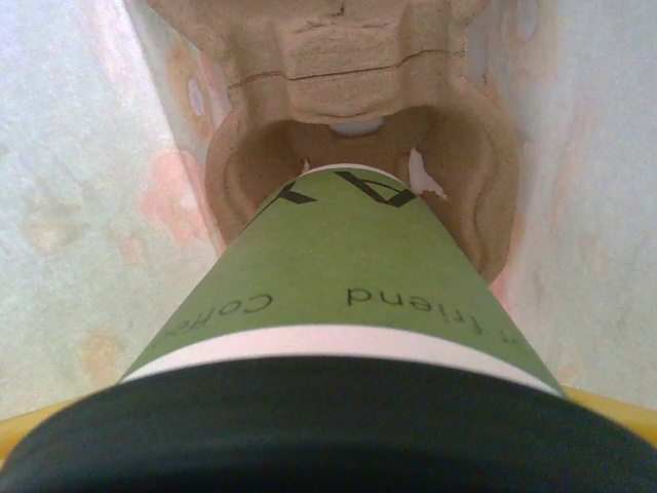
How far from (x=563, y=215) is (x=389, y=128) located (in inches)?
3.62

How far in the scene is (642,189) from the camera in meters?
0.175

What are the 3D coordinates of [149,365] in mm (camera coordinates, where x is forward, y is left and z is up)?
(59, 26, -17)

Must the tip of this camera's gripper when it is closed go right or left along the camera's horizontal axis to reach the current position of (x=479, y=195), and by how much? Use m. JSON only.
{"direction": "right", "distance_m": 0.057}

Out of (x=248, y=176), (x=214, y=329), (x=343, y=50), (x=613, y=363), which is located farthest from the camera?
(x=613, y=363)

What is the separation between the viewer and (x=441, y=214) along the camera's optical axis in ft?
0.572

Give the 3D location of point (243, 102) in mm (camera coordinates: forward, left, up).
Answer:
(134, 27, 49)

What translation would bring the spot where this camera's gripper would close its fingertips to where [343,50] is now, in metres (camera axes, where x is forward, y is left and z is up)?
(0.028, -0.004, 0.094)

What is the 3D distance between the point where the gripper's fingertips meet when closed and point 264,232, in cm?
4.2

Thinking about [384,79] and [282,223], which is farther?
[384,79]

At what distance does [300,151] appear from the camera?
179 mm

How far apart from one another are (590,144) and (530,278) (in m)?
0.073

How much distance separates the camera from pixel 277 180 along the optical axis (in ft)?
0.568

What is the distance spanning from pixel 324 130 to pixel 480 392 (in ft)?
0.457

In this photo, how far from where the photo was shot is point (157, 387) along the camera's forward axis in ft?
0.167

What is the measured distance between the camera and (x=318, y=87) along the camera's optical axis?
5.01 inches

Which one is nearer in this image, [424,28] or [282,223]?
[282,223]

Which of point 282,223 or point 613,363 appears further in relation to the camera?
point 613,363

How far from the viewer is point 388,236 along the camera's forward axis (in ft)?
0.285

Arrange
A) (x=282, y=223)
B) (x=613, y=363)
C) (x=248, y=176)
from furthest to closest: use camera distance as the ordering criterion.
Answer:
(x=613, y=363) → (x=248, y=176) → (x=282, y=223)

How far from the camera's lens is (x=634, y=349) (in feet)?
0.764

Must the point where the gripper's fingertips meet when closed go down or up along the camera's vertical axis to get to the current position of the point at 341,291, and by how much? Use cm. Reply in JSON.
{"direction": "up", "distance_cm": 2.8}

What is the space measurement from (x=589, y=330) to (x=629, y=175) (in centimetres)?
9.8

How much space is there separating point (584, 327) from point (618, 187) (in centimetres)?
8.9

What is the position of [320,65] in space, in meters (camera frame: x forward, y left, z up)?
(0.124, 0.001, 0.056)

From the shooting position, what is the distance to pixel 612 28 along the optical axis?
14.1cm

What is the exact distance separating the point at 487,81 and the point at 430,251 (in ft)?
0.334
